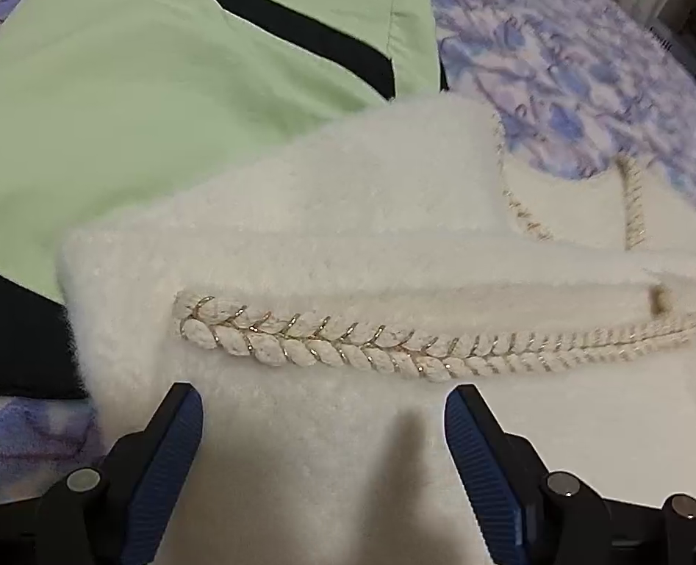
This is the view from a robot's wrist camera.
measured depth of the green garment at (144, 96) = 184 mm
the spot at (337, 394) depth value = 137 mm
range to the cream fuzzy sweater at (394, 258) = 169 mm
